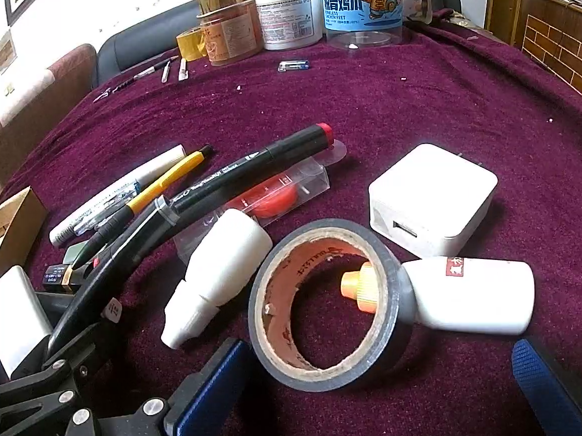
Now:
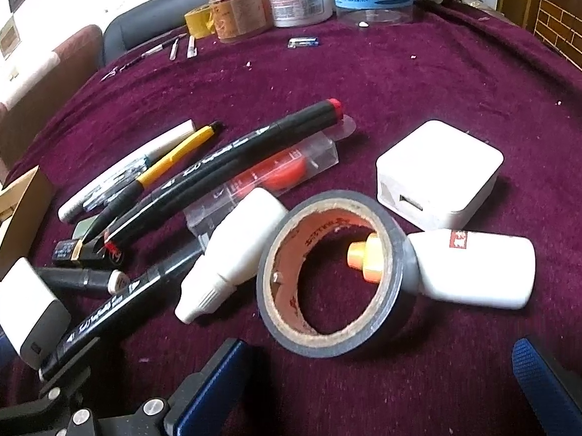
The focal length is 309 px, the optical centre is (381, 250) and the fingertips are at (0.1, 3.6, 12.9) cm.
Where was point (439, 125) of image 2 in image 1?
[431, 149]
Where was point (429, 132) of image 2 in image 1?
[421, 156]
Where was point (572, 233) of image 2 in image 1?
[568, 252]
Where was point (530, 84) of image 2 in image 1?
[520, 102]
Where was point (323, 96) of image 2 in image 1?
[313, 120]
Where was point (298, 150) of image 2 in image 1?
[288, 176]
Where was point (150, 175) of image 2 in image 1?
[141, 201]
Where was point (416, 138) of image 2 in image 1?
[408, 162]
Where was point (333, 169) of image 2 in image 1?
[324, 195]
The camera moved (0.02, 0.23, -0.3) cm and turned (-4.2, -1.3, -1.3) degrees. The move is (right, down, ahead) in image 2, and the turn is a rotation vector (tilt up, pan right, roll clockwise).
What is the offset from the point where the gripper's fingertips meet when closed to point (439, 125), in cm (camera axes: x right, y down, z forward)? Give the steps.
In image 1: (431, 149)
Lens distortion: small
With the camera's turn undone = (431, 149) rotated by (4.2, 1.3, 1.3) degrees = (442, 124)
Shift in x = 442 - 439 = 3 px, too small to triangulate
Depth ≈ 14.3 cm
Right of the camera ≈ 2.9 cm
Down from the camera ≈ -6.2 cm
From the fingertips = (right, down, depth) - fingertips = (2.9, -6.2, 14.3) - (0.1, 3.6, 12.9) = (2.8, -9.8, 1.4) cm
Between the fingers? no
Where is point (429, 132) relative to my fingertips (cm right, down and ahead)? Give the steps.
In image 1: (421, 156)
Lens distortion: small
With the camera's turn undone = (421, 156) rotated by (4.2, 1.3, 1.3) degrees = (432, 131)
Shift in x = 432 - 429 = 3 px, too small to triangulate
Depth ≈ 14.1 cm
Right of the camera ≈ 2.3 cm
Down from the camera ≈ -5.7 cm
From the fingertips = (right, down, depth) - fingertips = (2.3, -5.7, 14.1) - (0.1, 3.6, 12.9) = (2.2, -9.3, 1.2) cm
Between the fingers? no
